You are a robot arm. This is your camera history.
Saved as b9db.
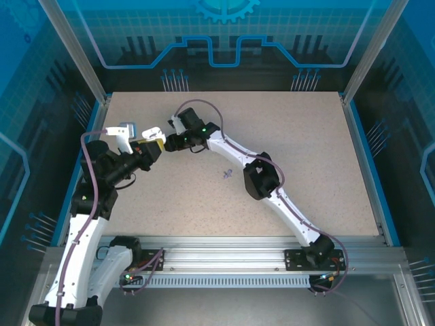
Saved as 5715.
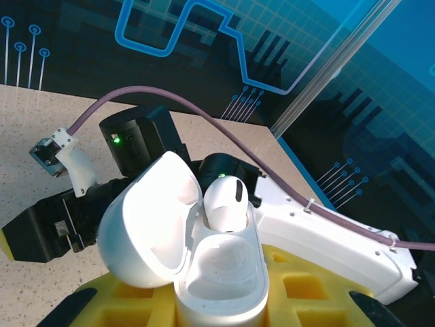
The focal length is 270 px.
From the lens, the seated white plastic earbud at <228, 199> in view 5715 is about 0.08m away.
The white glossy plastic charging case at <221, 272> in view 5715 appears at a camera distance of 0.06m.
